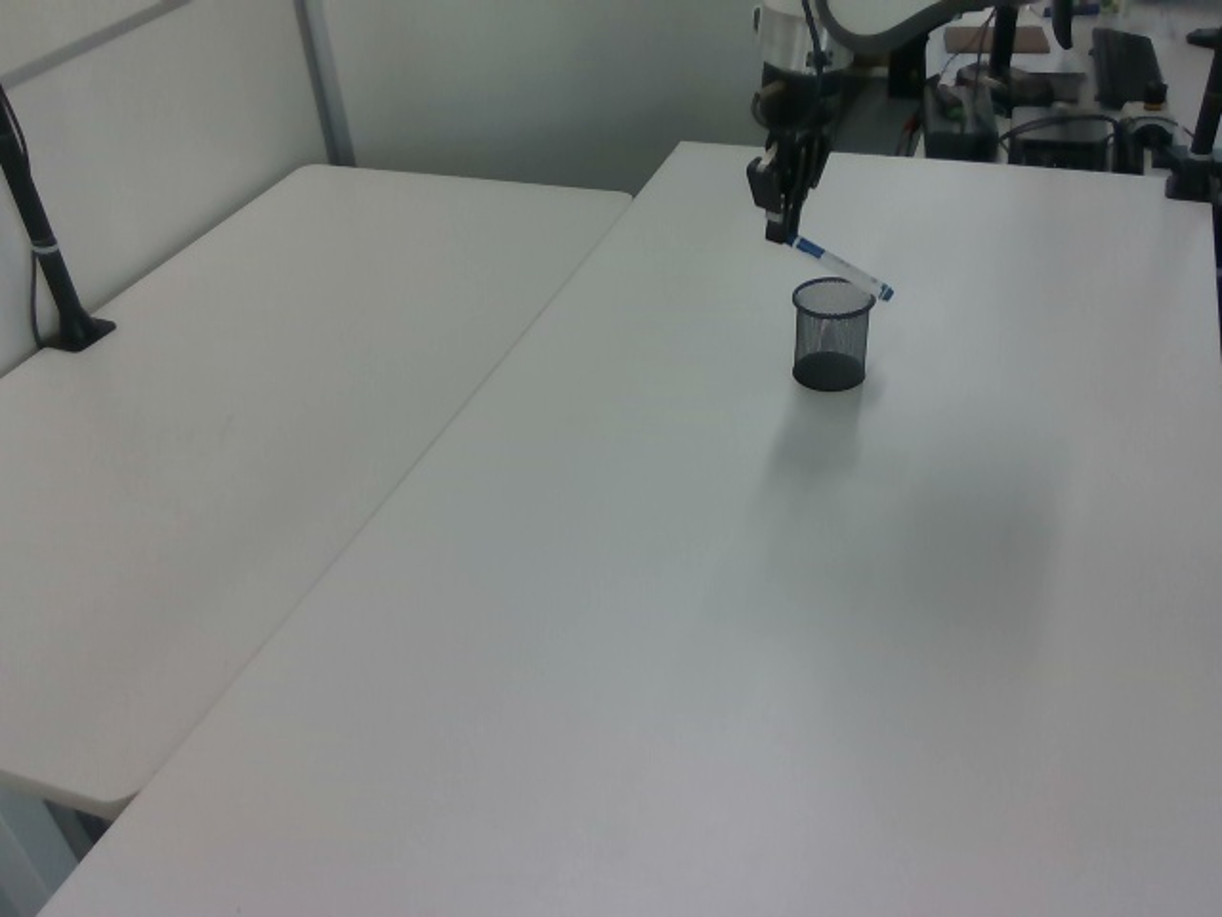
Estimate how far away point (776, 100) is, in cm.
107.9
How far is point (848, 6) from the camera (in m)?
0.905
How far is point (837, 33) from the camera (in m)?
0.930
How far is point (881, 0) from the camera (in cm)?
89.3
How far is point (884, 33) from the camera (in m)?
0.910
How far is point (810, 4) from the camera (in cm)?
101.3
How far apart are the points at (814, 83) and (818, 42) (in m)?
0.046
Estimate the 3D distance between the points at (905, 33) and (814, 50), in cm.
13.9
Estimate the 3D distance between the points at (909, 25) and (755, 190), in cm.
24.8
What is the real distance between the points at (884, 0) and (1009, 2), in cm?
9.1
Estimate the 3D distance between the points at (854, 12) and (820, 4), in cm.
3.5
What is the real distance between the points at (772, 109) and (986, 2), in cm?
25.0
